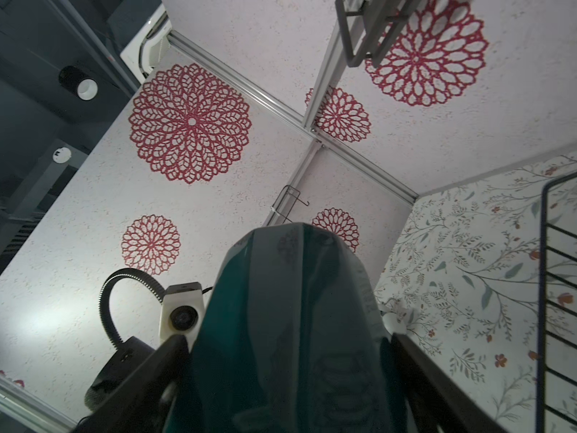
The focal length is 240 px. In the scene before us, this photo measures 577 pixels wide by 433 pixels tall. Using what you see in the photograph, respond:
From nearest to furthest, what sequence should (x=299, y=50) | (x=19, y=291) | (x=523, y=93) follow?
(x=523, y=93), (x=299, y=50), (x=19, y=291)

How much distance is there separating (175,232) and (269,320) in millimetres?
749

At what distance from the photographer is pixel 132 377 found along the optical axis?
0.07 metres

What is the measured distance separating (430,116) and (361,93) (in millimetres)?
161

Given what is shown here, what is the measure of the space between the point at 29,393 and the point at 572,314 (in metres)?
1.14

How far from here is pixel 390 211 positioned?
2.713ft

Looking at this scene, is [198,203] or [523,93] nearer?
[523,93]

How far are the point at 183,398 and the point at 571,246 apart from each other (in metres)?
0.47

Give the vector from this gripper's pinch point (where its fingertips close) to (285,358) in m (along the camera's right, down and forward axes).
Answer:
(0.000, -0.011, -0.026)

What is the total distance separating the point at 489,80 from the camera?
39.6 centimetres

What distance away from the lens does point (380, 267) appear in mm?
800

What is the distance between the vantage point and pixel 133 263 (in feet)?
2.37

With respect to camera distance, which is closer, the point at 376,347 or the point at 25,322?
the point at 376,347

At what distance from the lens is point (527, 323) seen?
0.32m

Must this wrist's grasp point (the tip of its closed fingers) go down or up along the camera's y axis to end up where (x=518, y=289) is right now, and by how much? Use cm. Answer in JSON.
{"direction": "down", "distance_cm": 5.0}

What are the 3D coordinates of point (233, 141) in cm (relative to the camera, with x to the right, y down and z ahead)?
(-18.0, -23.3, 79.4)

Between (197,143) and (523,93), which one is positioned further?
(197,143)

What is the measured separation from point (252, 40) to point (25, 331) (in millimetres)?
961

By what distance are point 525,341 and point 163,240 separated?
2.654 ft

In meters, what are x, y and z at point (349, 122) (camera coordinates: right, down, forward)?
(0.177, -0.254, 0.693)

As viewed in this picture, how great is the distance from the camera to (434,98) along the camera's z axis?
480 mm

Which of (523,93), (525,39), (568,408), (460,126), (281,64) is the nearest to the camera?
(568,408)

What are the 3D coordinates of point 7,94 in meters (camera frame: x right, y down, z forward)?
(-2.491, -1.012, 2.129)

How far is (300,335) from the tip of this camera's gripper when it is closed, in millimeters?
27

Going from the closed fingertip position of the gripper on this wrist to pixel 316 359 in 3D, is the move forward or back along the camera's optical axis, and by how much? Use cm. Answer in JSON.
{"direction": "back", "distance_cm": 2.6}

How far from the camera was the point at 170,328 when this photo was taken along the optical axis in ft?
0.63

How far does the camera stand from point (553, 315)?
0.967 feet
